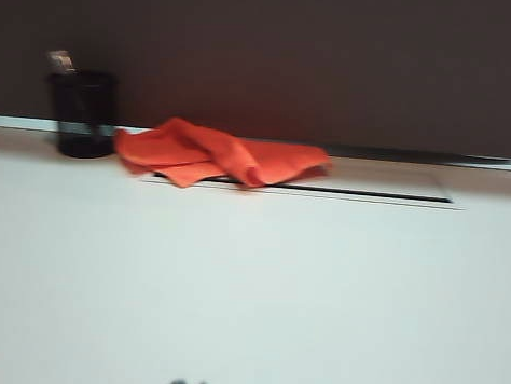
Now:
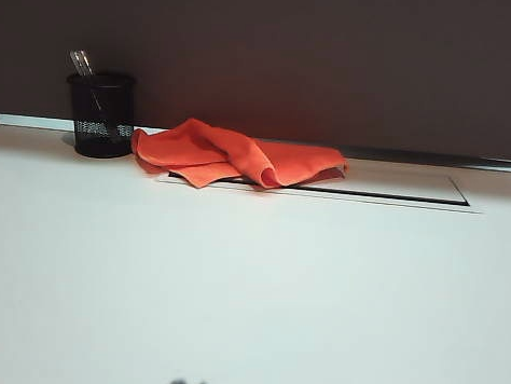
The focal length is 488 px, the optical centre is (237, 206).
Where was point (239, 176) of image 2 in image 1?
[223, 175]
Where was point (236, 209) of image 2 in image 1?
[221, 208]
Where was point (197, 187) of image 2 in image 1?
[182, 186]
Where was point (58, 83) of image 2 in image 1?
[40, 83]
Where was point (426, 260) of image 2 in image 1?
[409, 257]
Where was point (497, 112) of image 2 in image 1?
[478, 110]
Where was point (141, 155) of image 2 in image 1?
[125, 155]
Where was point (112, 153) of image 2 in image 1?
[95, 153]
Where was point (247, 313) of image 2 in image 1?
[231, 312]
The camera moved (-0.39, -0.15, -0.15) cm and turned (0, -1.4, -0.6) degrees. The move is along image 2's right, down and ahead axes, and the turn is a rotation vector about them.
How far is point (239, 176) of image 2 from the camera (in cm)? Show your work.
In image 1: (223, 175)
Lens distortion: small
With the camera's turn undone = (223, 175) rotated by (0, 1.4, 0.6) degrees = (235, 175)
Shift in x = 235 − 239 = -4 px, too small to triangulate
Depth ≈ 63.7 cm
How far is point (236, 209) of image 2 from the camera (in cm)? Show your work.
In image 1: (221, 208)
Lens distortion: small
With the camera's turn undone = (221, 208) rotated by (0, 1.4, 0.6) degrees = (233, 208)
Shift in x = 233 − 236 = -3 px, too small to triangulate
Depth ≈ 55.2 cm
